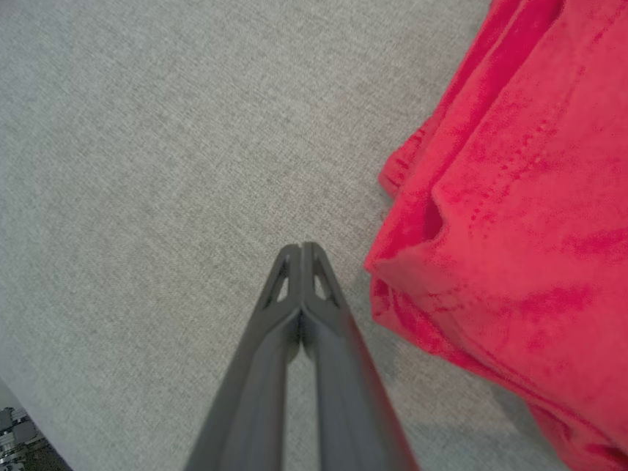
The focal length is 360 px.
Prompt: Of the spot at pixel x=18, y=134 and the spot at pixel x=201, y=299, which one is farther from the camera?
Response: the spot at pixel x=18, y=134

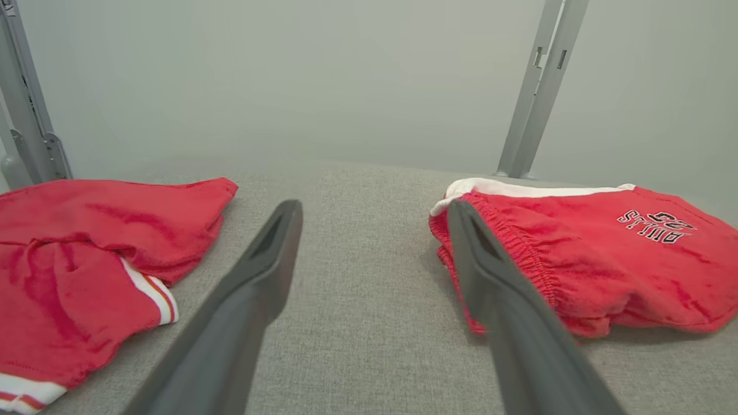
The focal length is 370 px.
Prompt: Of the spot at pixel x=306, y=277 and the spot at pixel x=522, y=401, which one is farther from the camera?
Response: the spot at pixel x=306, y=277

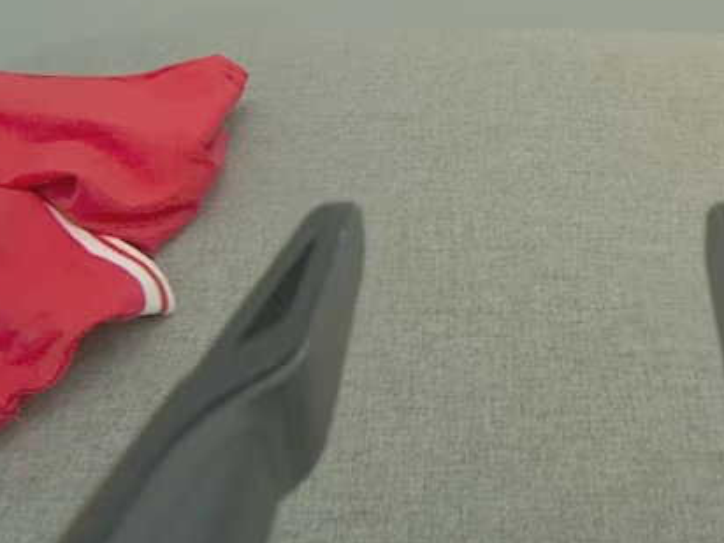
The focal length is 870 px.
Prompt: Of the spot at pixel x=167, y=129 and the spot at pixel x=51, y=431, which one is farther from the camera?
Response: the spot at pixel x=167, y=129

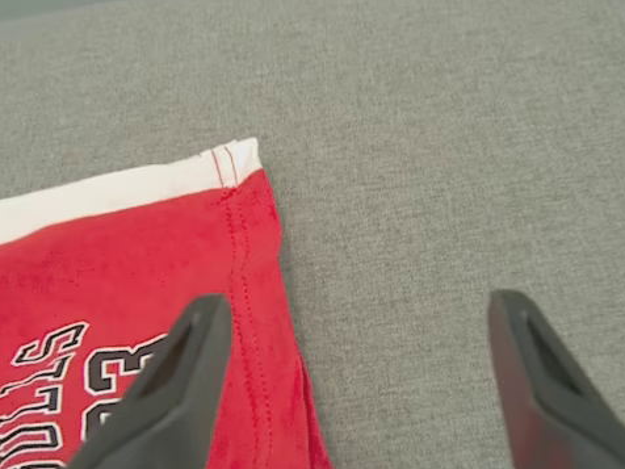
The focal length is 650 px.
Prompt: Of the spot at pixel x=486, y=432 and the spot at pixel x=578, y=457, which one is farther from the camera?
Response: the spot at pixel x=486, y=432

